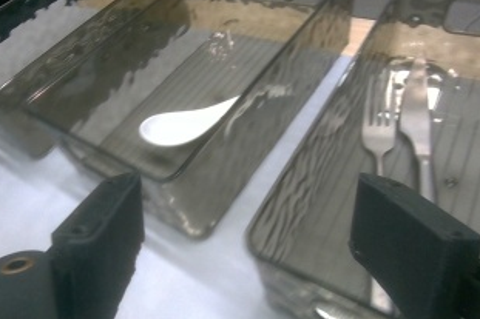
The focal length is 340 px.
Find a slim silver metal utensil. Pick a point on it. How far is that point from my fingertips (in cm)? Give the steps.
Where the fingertips would meet: pixel (243, 190), depth: about 11.2 cm
Slim silver metal utensil: pixel (415, 113), depth: about 26.2 cm
Ahead = object depth - fingertip depth = 26.2 - 11.2 = 15.0 cm
Right of the fingertips: about 14.7 cm
Down from the fingertips: about -5.2 cm
Total distance = sqrt(ahead^2 + right^2 + down^2) = sqrt(15.0^2 + 14.7^2 + (-5.2)^2) = 21.6 cm
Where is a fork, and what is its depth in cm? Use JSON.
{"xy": [380, 124], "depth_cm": 26.5}
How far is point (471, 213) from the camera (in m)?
0.209
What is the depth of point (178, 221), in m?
0.221
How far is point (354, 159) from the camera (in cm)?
24.9
